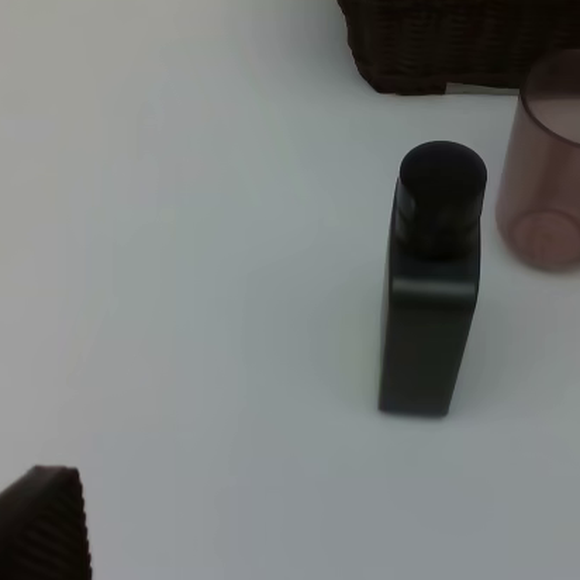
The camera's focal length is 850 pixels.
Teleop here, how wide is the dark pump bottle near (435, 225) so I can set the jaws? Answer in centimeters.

around 3.4 cm

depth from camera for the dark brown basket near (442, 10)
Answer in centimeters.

around 44.5 cm

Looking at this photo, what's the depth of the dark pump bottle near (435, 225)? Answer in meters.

around 0.301 m

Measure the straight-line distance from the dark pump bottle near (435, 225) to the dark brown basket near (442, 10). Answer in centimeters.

around 18.9 cm

